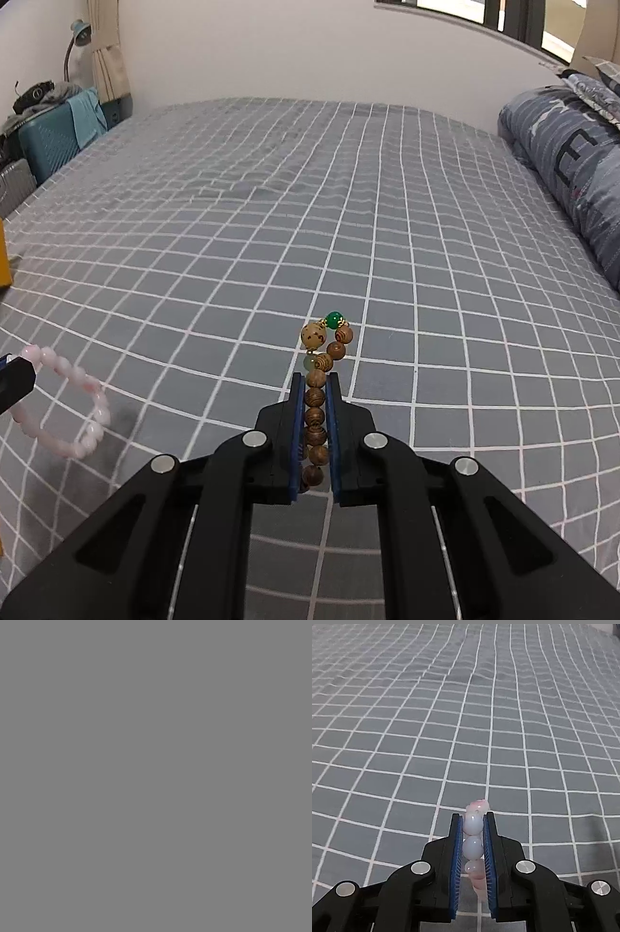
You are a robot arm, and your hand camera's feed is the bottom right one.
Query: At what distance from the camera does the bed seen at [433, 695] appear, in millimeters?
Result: 419 millimetres.
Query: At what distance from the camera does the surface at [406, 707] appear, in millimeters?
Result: 383 millimetres.
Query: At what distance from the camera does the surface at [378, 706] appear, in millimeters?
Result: 380 millimetres.
